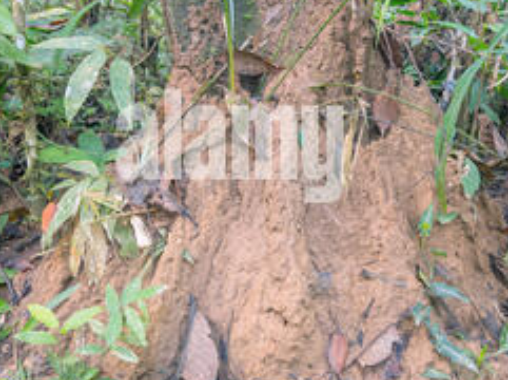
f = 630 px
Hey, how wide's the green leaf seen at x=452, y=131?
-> 0.03m.
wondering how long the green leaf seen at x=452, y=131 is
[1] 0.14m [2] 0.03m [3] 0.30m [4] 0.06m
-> [3]
